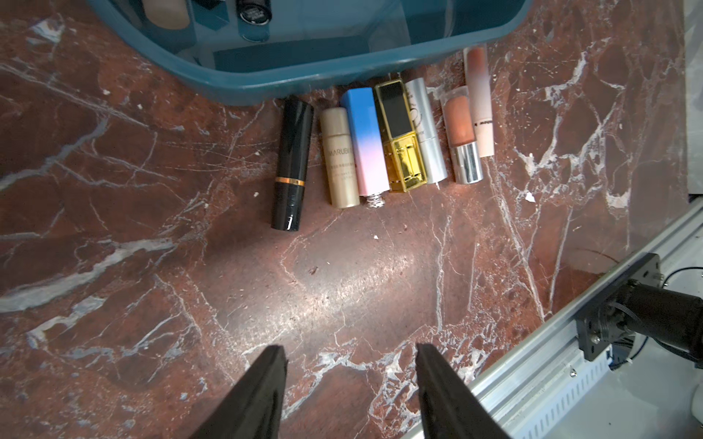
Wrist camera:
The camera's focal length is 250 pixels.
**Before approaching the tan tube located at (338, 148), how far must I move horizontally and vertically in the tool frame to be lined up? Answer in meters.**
0.008 meters left, then 0.051 meters up

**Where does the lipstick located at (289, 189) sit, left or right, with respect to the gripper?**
left

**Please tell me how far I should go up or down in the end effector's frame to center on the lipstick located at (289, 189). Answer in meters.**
0.032 meters up

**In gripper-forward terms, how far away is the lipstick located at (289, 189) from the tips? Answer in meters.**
approximately 0.087 meters

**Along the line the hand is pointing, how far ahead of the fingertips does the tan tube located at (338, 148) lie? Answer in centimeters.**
approximately 10.9 centimeters

